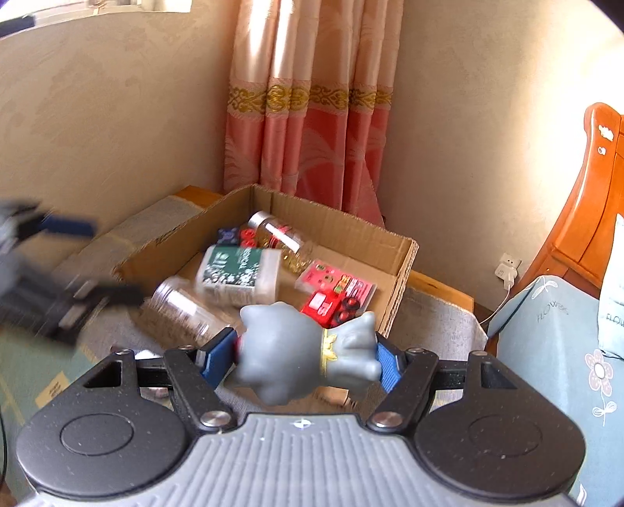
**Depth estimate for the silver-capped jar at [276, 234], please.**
357 mm

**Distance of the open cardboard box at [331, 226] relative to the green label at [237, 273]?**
162 mm

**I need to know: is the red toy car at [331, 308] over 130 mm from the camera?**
yes

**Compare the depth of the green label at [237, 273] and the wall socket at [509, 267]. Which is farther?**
the wall socket

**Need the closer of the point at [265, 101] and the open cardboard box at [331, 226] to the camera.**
the open cardboard box at [331, 226]

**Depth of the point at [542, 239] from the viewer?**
797 mm

